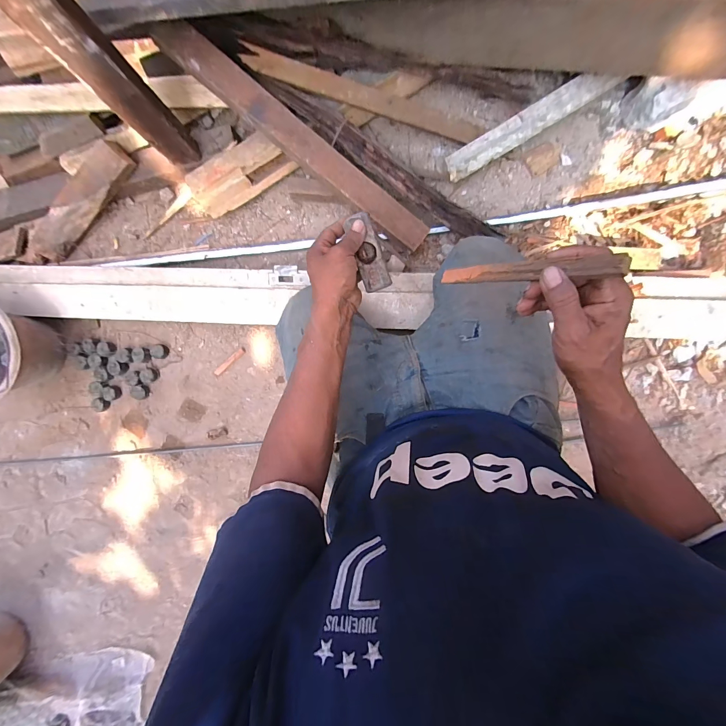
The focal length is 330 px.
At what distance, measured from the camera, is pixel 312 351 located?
38.5 cm

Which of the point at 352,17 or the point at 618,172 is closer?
the point at 352,17

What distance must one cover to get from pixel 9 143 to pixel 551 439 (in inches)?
47.17

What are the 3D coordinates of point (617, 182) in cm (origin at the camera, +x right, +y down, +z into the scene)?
(55.3, -39.2, 72.4)

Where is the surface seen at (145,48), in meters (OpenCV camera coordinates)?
(-0.471, -0.682, 0.720)

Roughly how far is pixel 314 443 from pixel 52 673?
1.137m

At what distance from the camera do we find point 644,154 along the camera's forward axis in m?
0.712

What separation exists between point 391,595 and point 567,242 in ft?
2.595

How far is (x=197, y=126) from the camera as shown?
0.763 m

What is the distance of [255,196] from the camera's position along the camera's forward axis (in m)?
0.765

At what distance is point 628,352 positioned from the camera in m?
0.729

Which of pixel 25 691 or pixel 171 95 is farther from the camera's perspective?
pixel 25 691

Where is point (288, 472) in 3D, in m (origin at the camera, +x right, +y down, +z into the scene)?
(-0.080, 0.118, 0.358)

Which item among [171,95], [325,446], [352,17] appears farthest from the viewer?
[171,95]

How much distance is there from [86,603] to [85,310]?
74.2 cm

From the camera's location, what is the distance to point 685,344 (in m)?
0.710

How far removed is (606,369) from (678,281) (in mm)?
552

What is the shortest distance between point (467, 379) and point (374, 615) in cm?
35.9

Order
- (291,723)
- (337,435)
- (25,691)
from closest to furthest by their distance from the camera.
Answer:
1. (291,723)
2. (337,435)
3. (25,691)

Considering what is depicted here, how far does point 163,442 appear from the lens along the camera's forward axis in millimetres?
821

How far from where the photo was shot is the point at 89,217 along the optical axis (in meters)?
0.771

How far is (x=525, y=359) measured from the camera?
482 millimetres

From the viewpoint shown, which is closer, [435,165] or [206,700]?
[206,700]
